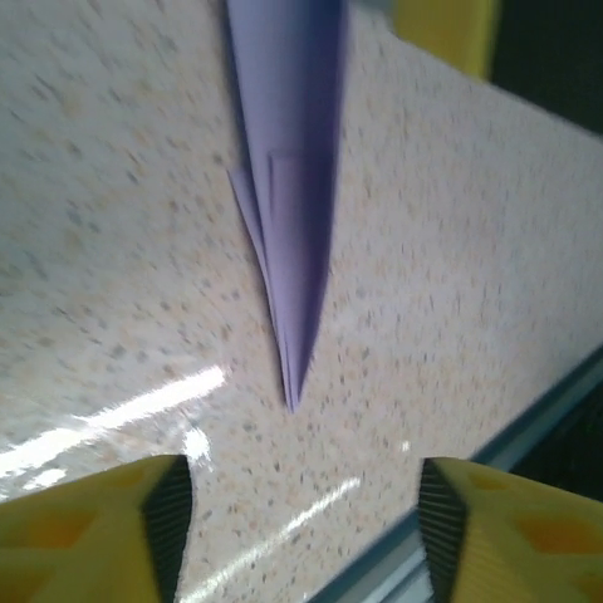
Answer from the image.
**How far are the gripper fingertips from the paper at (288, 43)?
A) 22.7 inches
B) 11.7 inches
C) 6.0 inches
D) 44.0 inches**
C

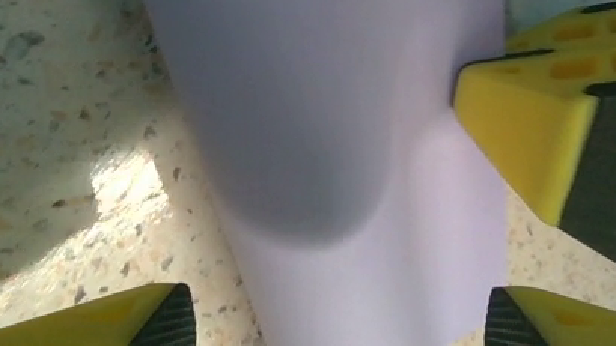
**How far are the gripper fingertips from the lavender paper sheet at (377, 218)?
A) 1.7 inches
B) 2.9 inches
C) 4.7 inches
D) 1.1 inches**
A

